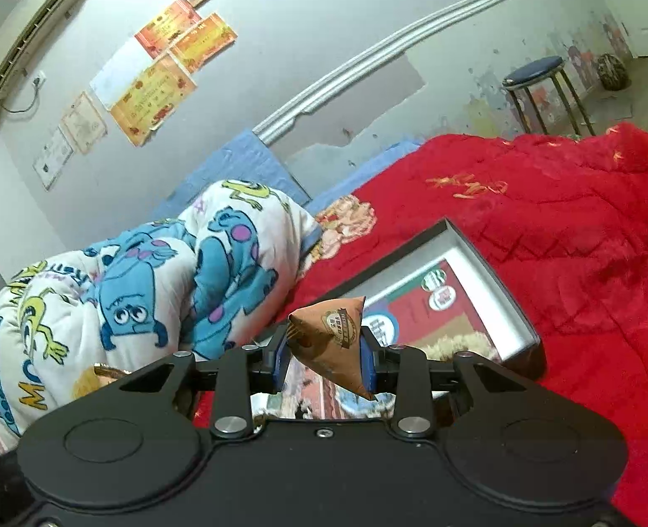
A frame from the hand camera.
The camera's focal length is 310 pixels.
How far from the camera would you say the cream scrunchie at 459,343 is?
about 229 mm
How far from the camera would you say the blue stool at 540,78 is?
about 771 mm
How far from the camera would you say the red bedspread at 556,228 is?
about 244 mm
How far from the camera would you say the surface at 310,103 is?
about 1159 mm
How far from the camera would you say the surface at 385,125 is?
about 1209 mm
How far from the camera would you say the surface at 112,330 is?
about 392 mm
